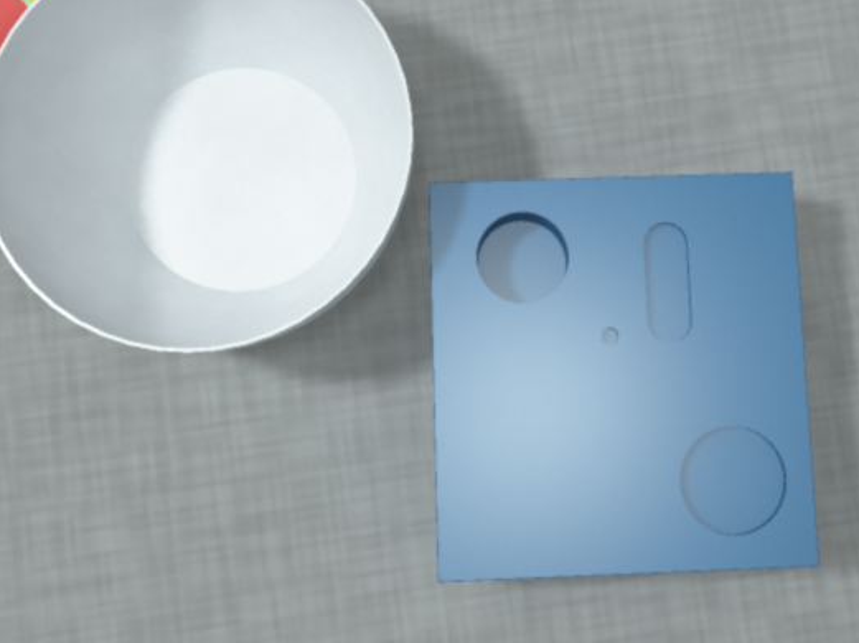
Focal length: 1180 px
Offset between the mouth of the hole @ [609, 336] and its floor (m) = 0.004
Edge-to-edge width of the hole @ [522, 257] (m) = 0.037
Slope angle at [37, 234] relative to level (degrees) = 76
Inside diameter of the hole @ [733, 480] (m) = 0.042
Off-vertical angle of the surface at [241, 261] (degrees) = 90
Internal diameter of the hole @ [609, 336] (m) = 0.007
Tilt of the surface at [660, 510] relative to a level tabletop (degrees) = 0
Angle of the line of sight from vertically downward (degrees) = 6
